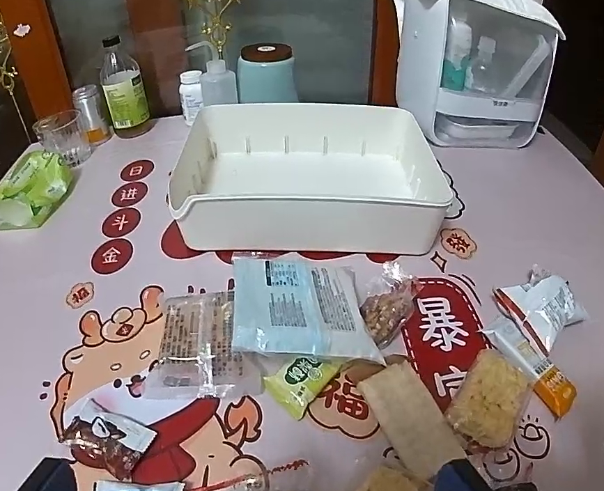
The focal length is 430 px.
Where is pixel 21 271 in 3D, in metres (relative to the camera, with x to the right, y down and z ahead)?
(-0.372, 0.017, 0.488)

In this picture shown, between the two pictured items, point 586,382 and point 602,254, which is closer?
point 586,382

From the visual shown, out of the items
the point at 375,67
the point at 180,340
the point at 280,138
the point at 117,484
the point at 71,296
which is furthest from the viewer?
the point at 375,67

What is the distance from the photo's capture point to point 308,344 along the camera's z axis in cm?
34.5

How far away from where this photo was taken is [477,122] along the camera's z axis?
0.689 m

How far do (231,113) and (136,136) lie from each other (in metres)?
0.230

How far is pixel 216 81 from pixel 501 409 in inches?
24.84

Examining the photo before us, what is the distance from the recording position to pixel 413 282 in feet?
1.334

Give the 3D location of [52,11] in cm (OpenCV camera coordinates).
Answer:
(-43.9, -48.1, 63.0)

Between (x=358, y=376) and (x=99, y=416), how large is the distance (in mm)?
240

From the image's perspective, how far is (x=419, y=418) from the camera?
0.341 m

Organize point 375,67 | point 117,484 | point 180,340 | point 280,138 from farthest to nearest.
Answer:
1. point 375,67
2. point 280,138
3. point 180,340
4. point 117,484

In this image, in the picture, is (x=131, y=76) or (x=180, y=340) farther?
(x=131, y=76)

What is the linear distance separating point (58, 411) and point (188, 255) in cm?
23.6

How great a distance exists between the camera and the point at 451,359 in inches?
15.89

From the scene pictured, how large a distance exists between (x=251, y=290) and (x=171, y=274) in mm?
131

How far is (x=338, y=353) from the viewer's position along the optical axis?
13.73 inches

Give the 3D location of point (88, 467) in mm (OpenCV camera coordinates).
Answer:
(-186, 188, 304)

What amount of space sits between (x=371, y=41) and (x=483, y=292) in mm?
565

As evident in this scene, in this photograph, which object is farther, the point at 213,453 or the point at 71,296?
the point at 71,296

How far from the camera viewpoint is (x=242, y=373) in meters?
0.354

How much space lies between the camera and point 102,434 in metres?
0.313

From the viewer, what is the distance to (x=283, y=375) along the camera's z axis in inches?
14.34
